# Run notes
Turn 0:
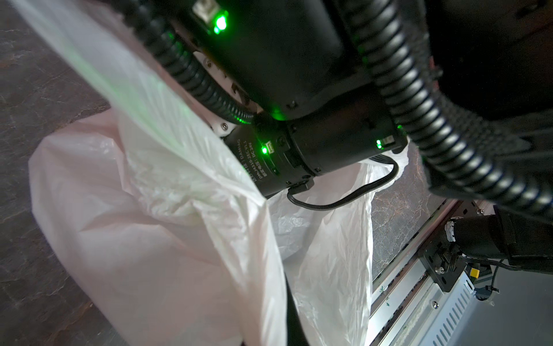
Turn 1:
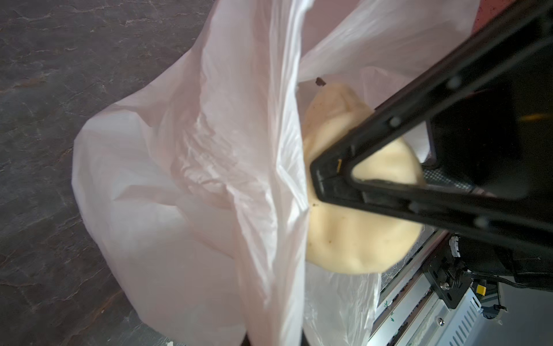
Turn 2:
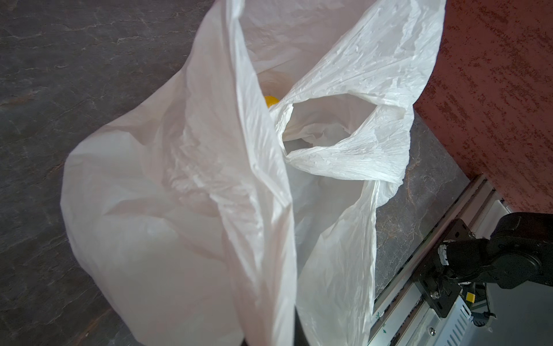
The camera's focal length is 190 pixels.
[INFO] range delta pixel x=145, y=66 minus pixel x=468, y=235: -81 millimetres
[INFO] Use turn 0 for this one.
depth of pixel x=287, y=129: 104 millimetres
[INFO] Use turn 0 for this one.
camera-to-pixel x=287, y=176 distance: 118 millimetres
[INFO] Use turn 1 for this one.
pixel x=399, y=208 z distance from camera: 68 millimetres
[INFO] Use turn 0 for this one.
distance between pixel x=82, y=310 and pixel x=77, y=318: 7 millimetres
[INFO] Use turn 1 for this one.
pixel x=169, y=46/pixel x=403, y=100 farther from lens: pixel x=169, y=46
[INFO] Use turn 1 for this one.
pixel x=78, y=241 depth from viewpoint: 208 millimetres
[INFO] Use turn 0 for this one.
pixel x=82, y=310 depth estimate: 185 millimetres
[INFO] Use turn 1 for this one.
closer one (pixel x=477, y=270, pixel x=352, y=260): pixel x=352, y=260
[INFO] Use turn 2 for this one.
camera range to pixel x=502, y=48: 430 millimetres
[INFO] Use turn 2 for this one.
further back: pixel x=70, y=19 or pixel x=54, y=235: pixel x=70, y=19
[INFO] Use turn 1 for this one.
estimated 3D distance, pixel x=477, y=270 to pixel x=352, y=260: 388 millimetres
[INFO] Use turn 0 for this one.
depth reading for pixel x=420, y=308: 298 millimetres
